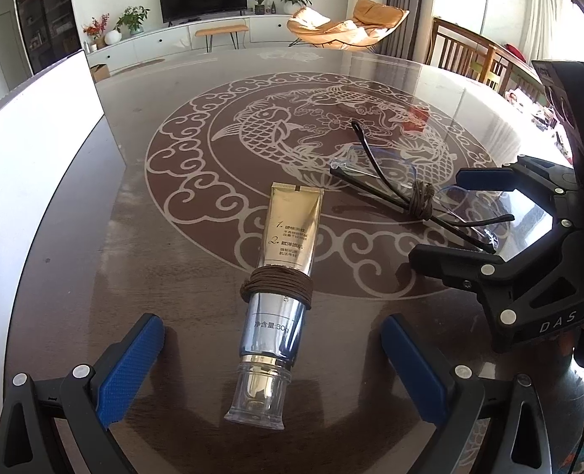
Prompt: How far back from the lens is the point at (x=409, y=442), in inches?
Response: About 2.6 inches.

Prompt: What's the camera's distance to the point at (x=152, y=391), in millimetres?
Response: Close to 74 millimetres.

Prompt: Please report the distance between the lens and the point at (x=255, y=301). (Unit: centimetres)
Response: Roughly 8.0 centimetres from the viewpoint.

